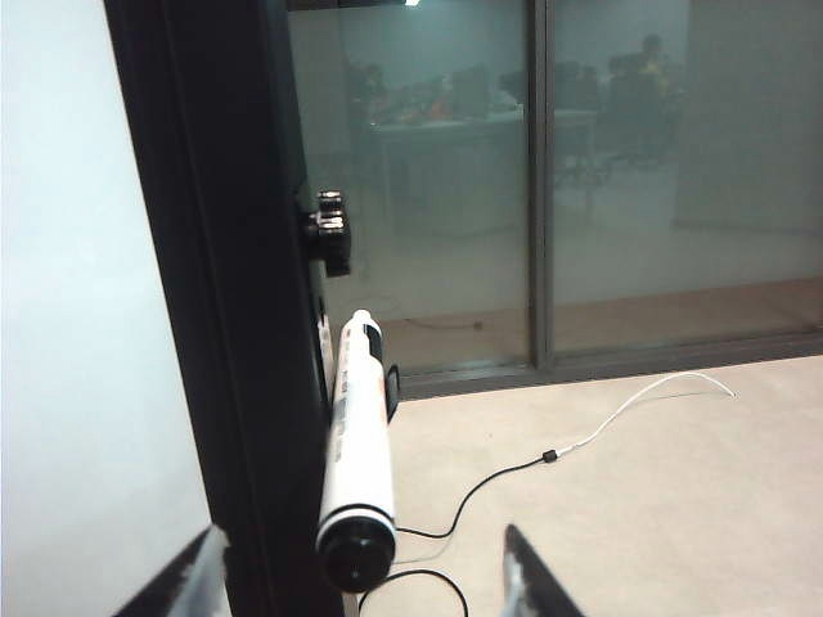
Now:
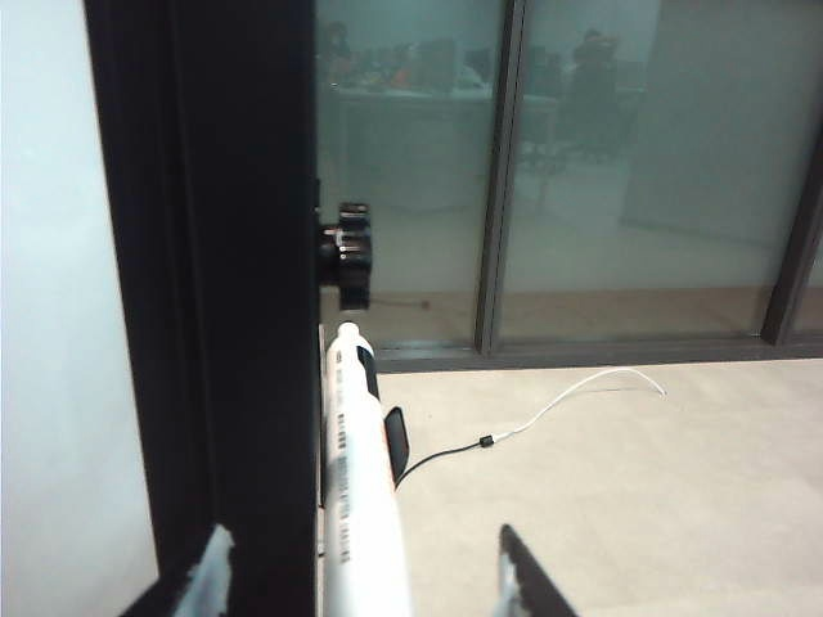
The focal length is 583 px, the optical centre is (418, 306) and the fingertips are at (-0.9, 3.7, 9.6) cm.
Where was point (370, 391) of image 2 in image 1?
[372, 354]
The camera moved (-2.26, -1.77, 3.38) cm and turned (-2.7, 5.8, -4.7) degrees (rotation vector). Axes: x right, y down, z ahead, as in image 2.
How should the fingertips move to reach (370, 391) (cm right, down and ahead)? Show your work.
Same point in image 1: (372, 354)
Lens distortion: small
Corrected for the turn = (372, 354) rotated by (2.7, -5.8, 4.7) degrees = (309, 320)
Parallax in y = 320 - 391 = -71 px
Pixels from centre = 320 - 306 = 14 px
Depth = (focal length × move down - pixels from centre × move ahead) / parallax = (583 × (-1.77) - 14 × 3.38) / (-71) = (-1031.91 - 47.32) / (-71) = -1079.23 / (-71) = 15.2 cm
Right of the camera = (x - centre x) × depth / focal length = (370 - 418) × 15.2 / 583 = -1.3 cm
Down from the camera = (y - centre y) × depth / focal length = (391 - 306) × 15.2 / 583 = 2.2 cm
From the fingertips = (right, down, depth) - fingertips = (-1.3, 2.2, 15.2) - (-0.9, 3.7, 9.6) = (-0.4, -1.5, 5.6) cm
If I closed now, would that point be between the fingertips? no
